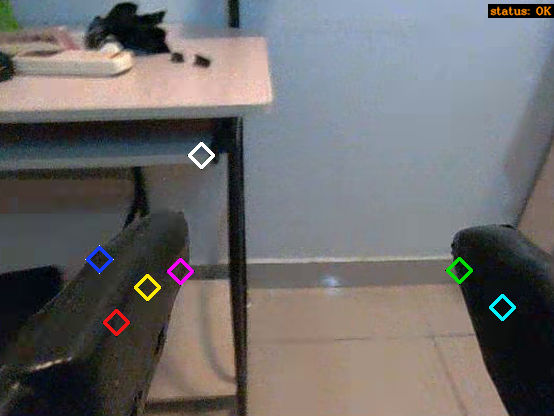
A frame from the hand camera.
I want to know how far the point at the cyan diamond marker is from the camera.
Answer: 7.8 cm
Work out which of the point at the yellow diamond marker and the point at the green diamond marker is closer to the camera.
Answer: the point at the yellow diamond marker
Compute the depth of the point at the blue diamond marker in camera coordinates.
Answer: 7.9 cm
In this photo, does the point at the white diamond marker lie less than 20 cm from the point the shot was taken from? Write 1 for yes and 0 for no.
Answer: 0
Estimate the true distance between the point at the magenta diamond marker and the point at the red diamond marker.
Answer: 3.2 cm
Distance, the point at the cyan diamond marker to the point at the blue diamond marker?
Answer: 7.5 cm
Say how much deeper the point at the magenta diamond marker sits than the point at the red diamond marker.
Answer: 3.2 cm
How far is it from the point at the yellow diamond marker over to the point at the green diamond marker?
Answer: 6.8 cm
